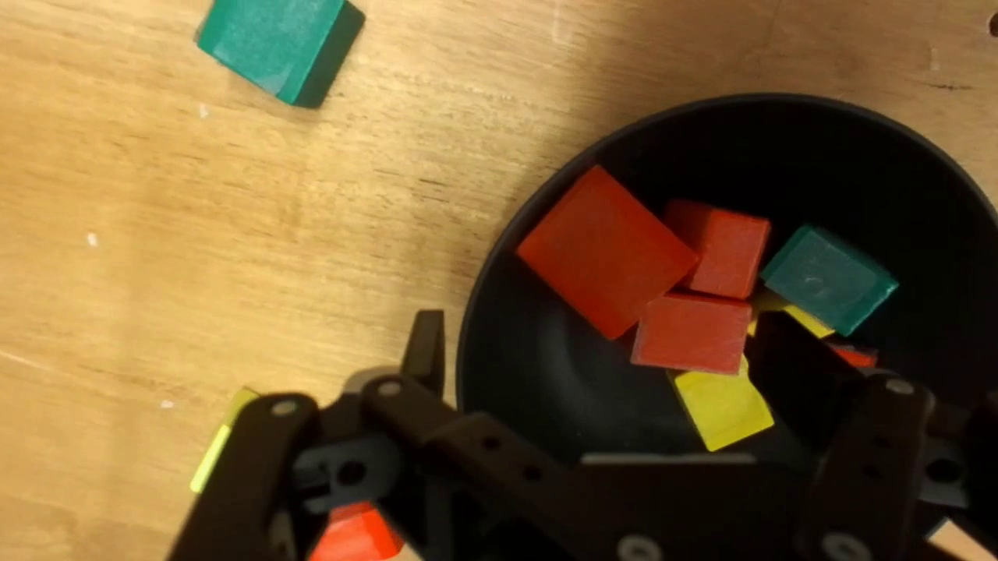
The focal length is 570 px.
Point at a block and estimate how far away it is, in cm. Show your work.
Position in the image: (691, 334)
Edge pixels: (687, 370), (697, 295)
Size in pixels = √((697 − 687)² + (370 − 295)²) = 76 px
True size ≈ 2.7 cm
Distance from the camera = focal length × true size ÷ size in pixels = 570 × 2.7 ÷ 76 = 20.2 cm
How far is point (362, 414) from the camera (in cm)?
11.0
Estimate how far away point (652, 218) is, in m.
0.185
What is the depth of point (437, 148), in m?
0.224
